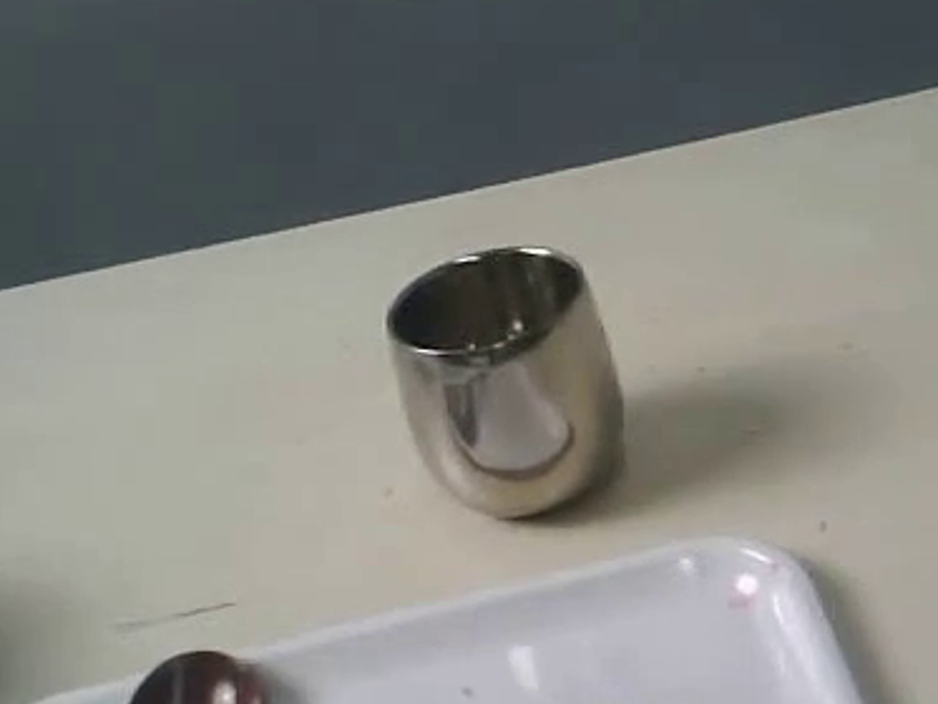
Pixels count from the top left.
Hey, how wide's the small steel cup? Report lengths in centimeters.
About 7.0 cm.
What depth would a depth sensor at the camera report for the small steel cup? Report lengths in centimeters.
38.1 cm.
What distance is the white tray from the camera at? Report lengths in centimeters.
37.0 cm.
